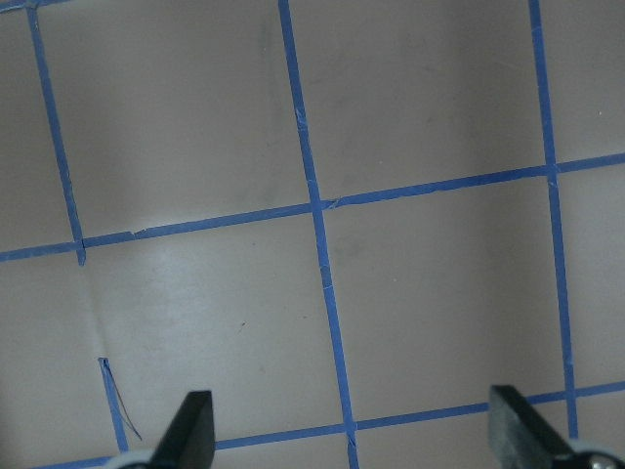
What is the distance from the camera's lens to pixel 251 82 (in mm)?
445

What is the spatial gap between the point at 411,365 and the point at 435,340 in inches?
1.45

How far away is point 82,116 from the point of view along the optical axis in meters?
0.449

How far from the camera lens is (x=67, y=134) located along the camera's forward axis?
0.452 metres

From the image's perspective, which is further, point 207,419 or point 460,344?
point 460,344

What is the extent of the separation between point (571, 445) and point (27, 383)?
591 mm

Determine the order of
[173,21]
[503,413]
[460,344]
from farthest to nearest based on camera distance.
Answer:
[460,344], [173,21], [503,413]

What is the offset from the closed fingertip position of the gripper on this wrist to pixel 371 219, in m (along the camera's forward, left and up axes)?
(0.301, -0.046, 0.073)

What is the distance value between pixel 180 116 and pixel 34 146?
15.0 cm

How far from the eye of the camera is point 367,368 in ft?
1.579

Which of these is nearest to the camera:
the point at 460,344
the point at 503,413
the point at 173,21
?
the point at 503,413

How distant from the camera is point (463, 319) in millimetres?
474

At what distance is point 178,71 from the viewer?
1.456ft

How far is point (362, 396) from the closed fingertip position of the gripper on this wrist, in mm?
347

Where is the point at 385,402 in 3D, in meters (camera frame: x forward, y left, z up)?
(0.486, -0.076, -0.179)

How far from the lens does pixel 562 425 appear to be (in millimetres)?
488

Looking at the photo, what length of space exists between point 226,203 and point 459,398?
320 mm

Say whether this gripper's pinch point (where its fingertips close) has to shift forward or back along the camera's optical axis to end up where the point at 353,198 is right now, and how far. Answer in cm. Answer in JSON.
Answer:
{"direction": "forward", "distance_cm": 29.9}

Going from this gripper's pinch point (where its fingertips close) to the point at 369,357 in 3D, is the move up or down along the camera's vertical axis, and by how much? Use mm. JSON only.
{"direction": "down", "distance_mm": 72}

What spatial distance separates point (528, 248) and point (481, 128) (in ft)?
0.432

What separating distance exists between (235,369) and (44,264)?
226 mm

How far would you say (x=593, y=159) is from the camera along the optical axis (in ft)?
1.485

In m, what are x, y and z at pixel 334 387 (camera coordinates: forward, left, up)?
(0.484, -0.021, -0.163)

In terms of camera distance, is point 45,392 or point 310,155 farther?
point 45,392

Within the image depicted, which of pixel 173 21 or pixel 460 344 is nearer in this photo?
pixel 173 21

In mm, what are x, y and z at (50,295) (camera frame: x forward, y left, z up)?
(472, 275, -64)

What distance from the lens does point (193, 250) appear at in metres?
0.466
